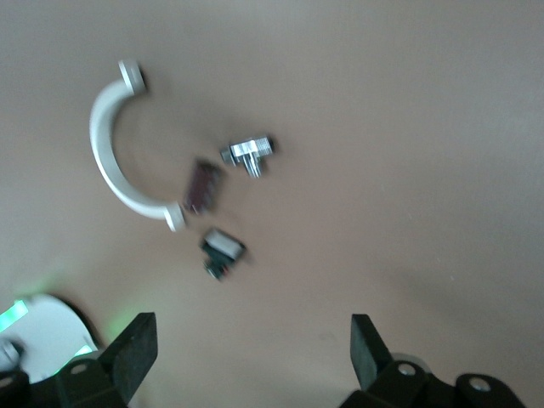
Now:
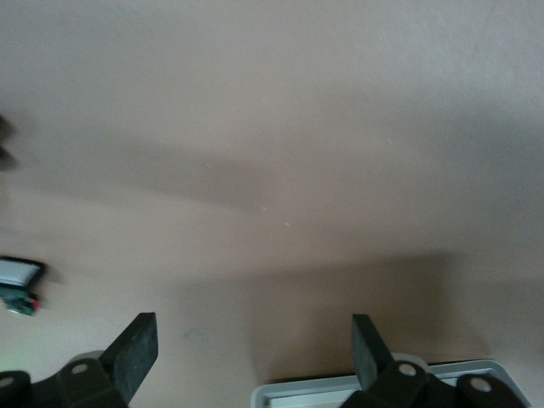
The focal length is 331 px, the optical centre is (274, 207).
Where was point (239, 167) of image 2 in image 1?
[432, 225]
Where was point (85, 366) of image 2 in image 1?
on the gripper
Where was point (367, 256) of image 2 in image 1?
[509, 325]
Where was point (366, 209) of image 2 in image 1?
[525, 287]
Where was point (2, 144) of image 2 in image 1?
[266, 160]
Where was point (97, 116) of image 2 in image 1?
[343, 160]
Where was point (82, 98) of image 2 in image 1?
[339, 146]
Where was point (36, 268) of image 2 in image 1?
[241, 249]
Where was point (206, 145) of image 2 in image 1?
[413, 202]
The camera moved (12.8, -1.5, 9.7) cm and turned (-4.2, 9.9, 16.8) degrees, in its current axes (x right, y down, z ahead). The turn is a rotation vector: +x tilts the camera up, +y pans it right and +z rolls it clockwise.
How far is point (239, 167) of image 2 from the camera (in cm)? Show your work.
In image 1: (432, 225)
Lens distortion: small
With the camera's turn undone = (432, 225) rotated by (4.2, -9.9, -16.8) degrees = (363, 165)
Shift in x = 363 - 239 = 124 px
Pixels from centre = 363 - 274 = 89 px
Depth = (focal length × move right - pixels from centre × move ahead) / shift = (331 × 12.8 - 89 × 9.7) / 124 = (4236.8 - 863.3) / 124 = 3373.5 / 124 = 27.2 cm
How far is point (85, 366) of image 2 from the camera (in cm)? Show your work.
In image 1: it moves with the camera, so can't triangulate
Estimated depth ≈ 10.4 cm
